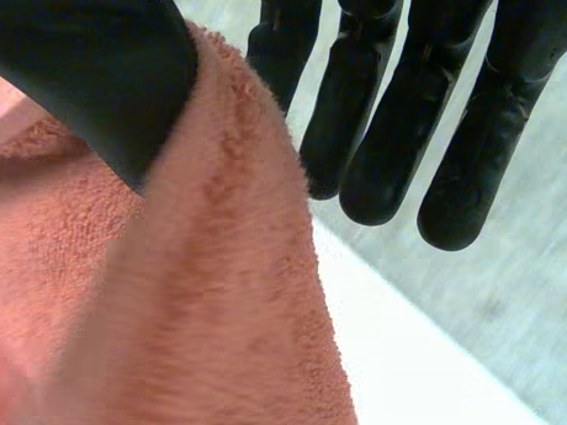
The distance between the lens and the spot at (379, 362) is 0.53 m.
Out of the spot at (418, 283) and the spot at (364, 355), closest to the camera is the spot at (364, 355).
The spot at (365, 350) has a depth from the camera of 0.53 m.
